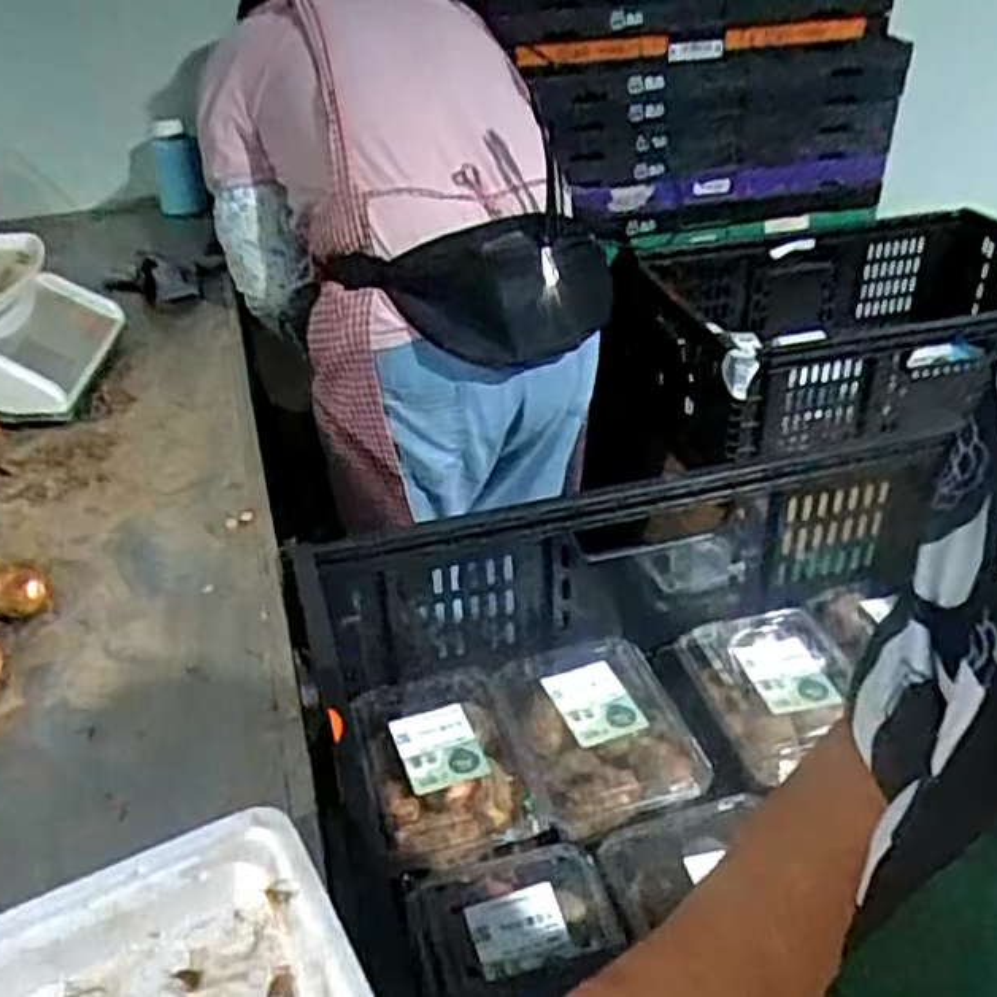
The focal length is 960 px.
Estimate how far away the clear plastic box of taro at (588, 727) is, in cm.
80.5
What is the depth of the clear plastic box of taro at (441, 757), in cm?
75.7
